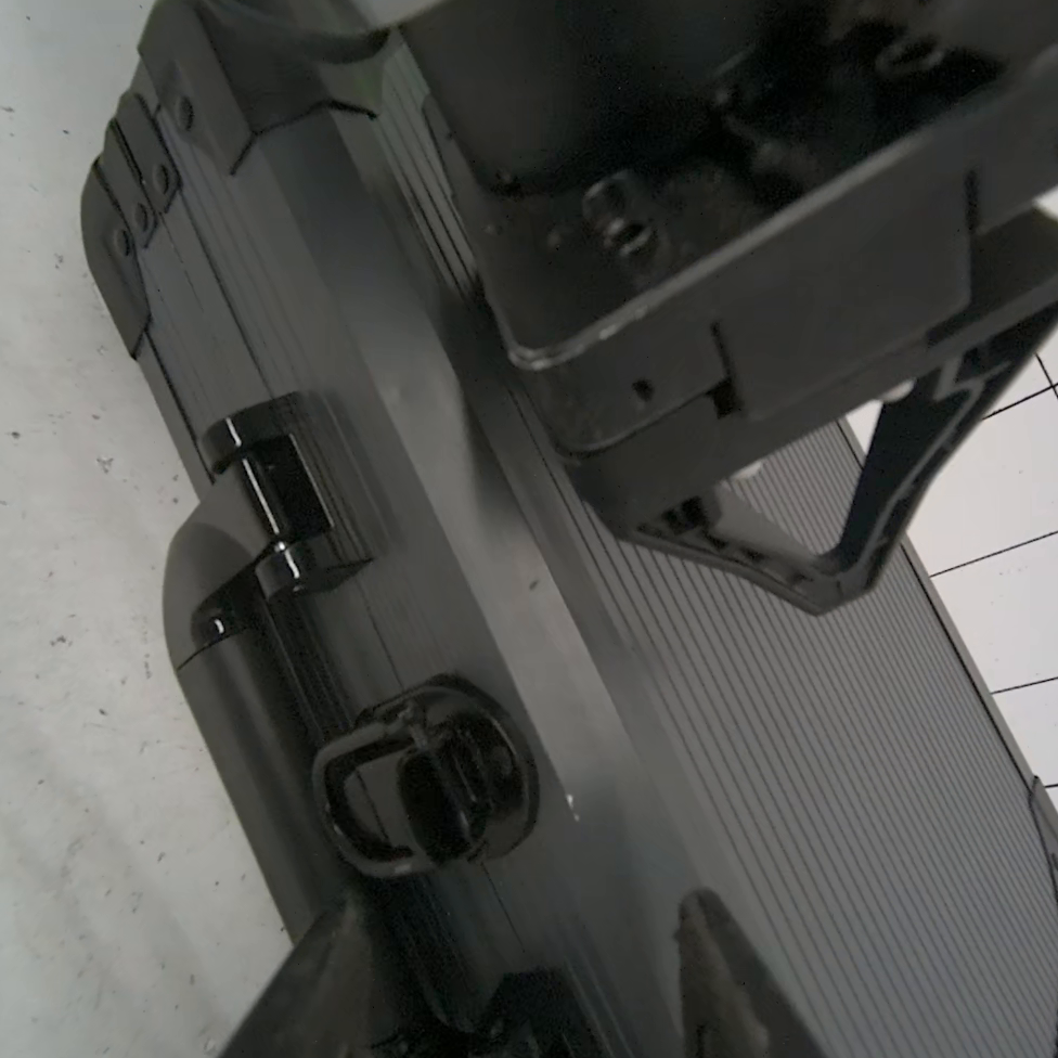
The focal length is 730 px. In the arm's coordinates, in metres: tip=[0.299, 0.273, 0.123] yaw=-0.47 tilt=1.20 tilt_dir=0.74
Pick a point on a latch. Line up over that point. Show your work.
Latch: at (429, 784)
Going straight down, the gripper lands at: (201, 978)
Offset right in the picture: about 0.004 m
Offset up in the picture: about 0.025 m
Picture right, in the arm's axes = (cos(yaw), sin(yaw)) = (cos(-0.47), sin(-0.47)) = (0.892, -0.453)
Picture up, in the arm's axes = (-sin(yaw), cos(yaw)) = (0.453, 0.892)
Move = offset right * picture right + offset up * picture up = 0.004 * (0.892, -0.453) + 0.025 * (0.453, 0.892) = (0.015, 0.020) m
New position = tip + move = (0.299, 0.273) + (0.015, 0.020) = (0.314, 0.293) m
Distance to move = sqrt(0.015^2 + 0.020^2) = 0.025 m
Lined up already (within 0.02 m)? 0.025 >= 0.02, so no
